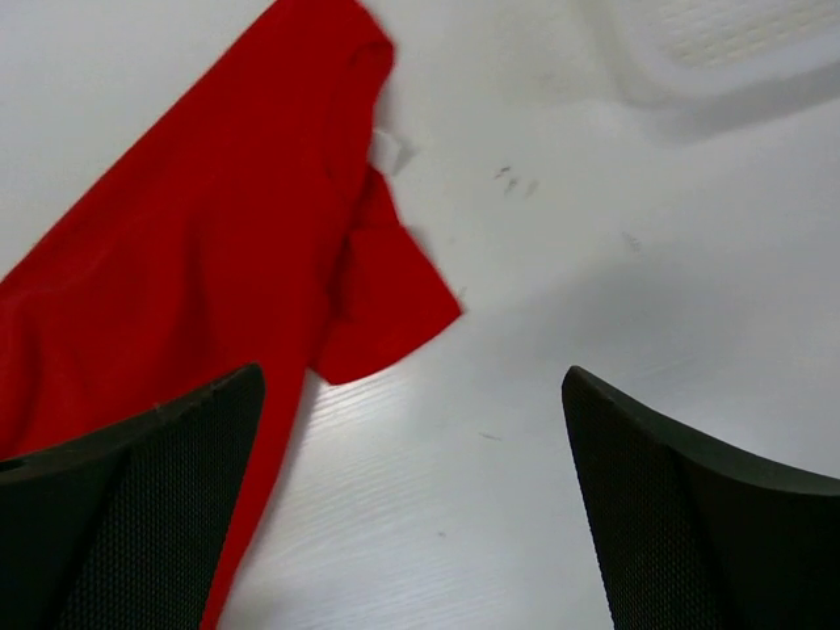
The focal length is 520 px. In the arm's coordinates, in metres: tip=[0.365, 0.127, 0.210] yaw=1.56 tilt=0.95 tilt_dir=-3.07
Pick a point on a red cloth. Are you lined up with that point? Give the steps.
Red cloth: pixel (240, 239)
Where the gripper would land if lowered vertically: (458, 361)
Gap right in the image: about -0.146 m
Gap up in the image: about 0.082 m
Image right, in the arm's axes = (cos(yaw), sin(yaw)) = (cos(1.56), sin(1.56)) = (0.011, 1.000)
Image up, in the arm's axes = (-sin(yaw), cos(yaw)) = (-1.000, 0.011)
Move = gap right * image right + gap up * image up = -0.146 * (0.011, 1.000) + 0.082 * (-1.000, 0.011) = (-0.084, -0.145) m
Target = tip + move = (0.365, 0.127) + (-0.084, -0.145) = (0.281, -0.018) m
Length of the move = sqrt((-0.084)^2 + (-0.145)^2) = 0.168 m
Lined up (within 0.02 m)? 0.168 >= 0.02, so no
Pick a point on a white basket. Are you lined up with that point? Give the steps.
White basket: pixel (698, 49)
Where the gripper would land if lowered vertically: (458, 361)
Gap right in the image: about 0.164 m
Gap up in the image: about 0.213 m
Image right, in the arm's axes = (cos(yaw), sin(yaw)) = (cos(1.56), sin(1.56)) = (0.011, 1.000)
Image up, in the arm's axes = (-sin(yaw), cos(yaw)) = (-1.000, 0.011)
Move = gap right * image right + gap up * image up = 0.164 * (0.011, 1.000) + 0.213 * (-1.000, 0.011) = (-0.211, 0.166) m
Target = tip + move = (0.365, 0.127) + (-0.211, 0.166) = (0.154, 0.293) m
Length of the move = sqrt((-0.211)^2 + 0.166^2) = 0.268 m
Lined up (within 0.02 m)? 0.268 >= 0.02, so no
